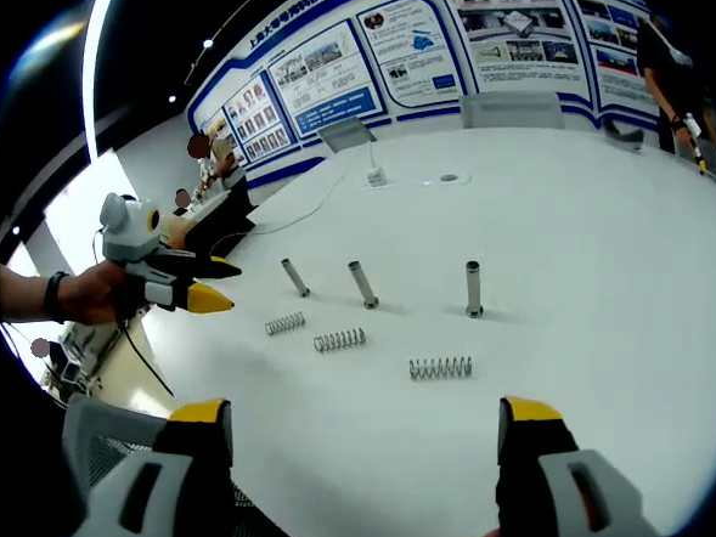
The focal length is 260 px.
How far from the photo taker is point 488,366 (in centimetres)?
17.7

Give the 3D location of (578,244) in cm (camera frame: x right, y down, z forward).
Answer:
(27.1, -3.4, 22.9)

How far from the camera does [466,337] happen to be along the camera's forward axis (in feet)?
0.679

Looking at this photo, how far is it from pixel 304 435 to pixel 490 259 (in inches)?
10.59

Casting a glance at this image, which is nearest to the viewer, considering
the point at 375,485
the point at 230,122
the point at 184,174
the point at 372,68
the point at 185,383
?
the point at 375,485

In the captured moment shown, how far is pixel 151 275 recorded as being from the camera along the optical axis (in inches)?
7.63

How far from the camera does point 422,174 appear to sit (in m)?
0.558

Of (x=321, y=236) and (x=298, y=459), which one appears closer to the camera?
(x=298, y=459)

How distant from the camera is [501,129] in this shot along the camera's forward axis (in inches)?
29.85

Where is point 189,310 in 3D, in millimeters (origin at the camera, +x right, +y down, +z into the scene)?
(-164, 38, 207)

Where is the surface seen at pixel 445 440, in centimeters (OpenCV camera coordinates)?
(6.2, 12.1, 14.4)

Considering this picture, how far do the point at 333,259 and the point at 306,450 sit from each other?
0.273 metres

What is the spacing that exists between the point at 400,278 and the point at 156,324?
59.7cm

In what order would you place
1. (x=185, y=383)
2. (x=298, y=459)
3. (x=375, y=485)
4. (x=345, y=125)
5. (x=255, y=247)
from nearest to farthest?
(x=375, y=485) → (x=298, y=459) → (x=185, y=383) → (x=255, y=247) → (x=345, y=125)

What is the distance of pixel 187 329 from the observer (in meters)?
0.396

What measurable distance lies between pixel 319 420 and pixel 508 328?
186 mm

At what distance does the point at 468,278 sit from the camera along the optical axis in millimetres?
198

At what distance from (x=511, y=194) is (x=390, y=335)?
32.2cm

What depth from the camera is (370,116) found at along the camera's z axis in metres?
2.143

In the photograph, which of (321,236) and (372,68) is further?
(372,68)

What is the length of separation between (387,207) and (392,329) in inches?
11.28

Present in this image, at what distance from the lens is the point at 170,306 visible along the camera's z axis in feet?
0.660

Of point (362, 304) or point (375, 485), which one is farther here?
point (362, 304)
